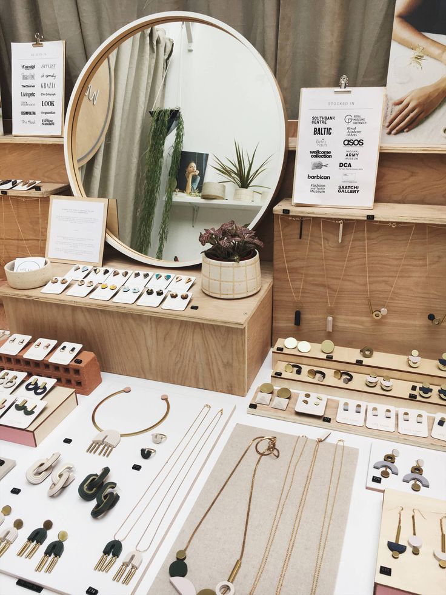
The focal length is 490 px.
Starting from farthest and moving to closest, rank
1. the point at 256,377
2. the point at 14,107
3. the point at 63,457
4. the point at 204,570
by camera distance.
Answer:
the point at 14,107, the point at 256,377, the point at 63,457, the point at 204,570

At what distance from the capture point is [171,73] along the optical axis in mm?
1758

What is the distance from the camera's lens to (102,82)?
1.88m

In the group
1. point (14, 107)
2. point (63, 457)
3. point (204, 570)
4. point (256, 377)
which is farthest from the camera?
point (14, 107)

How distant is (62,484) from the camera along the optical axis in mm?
1230

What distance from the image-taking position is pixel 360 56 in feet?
5.45

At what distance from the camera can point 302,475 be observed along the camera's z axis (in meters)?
1.26

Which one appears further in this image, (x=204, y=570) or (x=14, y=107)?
(x=14, y=107)

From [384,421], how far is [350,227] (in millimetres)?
608

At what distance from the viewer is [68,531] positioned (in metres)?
1.13

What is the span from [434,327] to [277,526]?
0.85 meters

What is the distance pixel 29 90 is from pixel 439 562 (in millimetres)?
2109

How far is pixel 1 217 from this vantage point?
2.05 meters

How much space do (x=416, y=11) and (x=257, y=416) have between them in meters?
1.34

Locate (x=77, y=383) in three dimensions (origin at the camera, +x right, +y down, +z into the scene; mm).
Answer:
(-489, 289, 1631)

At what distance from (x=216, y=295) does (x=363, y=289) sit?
1.61 feet

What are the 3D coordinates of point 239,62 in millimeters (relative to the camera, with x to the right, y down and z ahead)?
(55, -809, 1671)

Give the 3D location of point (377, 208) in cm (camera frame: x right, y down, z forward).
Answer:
(50, -29, 157)

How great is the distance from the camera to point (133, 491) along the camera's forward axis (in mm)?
1232

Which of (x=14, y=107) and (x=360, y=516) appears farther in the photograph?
(x=14, y=107)

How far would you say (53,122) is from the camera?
1.98m

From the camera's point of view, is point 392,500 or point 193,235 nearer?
point 392,500

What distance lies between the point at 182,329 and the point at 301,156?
69cm
